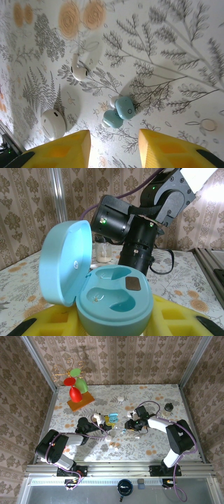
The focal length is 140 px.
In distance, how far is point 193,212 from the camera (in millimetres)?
607

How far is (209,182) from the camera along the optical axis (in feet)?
1.804

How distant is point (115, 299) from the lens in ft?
0.235

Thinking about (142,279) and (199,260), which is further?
(199,260)

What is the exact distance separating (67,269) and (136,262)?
0.174 metres

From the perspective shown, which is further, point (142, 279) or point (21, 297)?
point (21, 297)

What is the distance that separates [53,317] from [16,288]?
1.424 feet

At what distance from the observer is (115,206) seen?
0.740ft

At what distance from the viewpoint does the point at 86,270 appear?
95 millimetres

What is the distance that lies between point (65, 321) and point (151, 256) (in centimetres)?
20.8

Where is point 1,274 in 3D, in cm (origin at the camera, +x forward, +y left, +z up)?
(47.4, 39.3, -7.9)

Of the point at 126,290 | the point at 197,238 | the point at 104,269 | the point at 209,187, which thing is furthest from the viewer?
the point at 197,238

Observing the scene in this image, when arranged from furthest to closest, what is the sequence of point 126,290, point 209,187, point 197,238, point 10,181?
1. point 197,238
2. point 209,187
3. point 10,181
4. point 126,290

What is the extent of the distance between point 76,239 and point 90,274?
0.025 meters

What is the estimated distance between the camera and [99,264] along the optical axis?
530 millimetres

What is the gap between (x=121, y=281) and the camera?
0.263 feet

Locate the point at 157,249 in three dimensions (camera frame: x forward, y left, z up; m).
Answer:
(0.655, -0.212, 0.014)

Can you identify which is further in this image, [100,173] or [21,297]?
[100,173]

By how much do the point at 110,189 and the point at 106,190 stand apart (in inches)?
0.99

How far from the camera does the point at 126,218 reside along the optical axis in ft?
0.772

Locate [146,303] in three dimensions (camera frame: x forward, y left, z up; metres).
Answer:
(0.062, -0.015, -0.023)

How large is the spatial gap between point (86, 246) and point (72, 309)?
0.043 m

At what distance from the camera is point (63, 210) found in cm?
77.9
